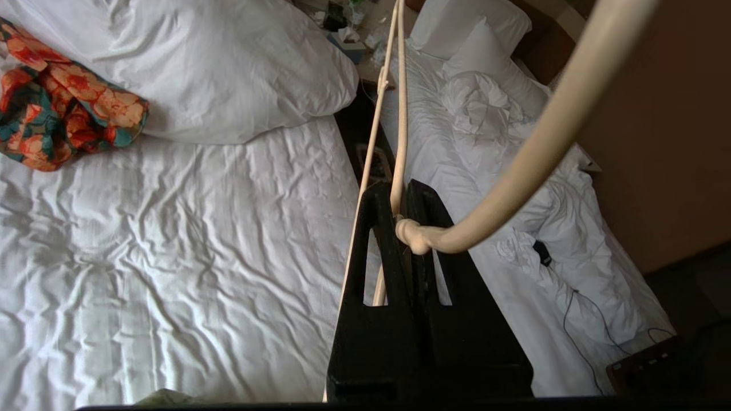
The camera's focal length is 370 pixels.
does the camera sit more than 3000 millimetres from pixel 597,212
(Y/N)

N

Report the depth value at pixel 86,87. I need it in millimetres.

759 millimetres

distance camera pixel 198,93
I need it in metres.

0.878 metres

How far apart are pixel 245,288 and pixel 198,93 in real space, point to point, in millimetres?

471 millimetres

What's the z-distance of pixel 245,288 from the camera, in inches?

31.5 inches

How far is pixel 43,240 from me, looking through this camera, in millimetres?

672 millimetres

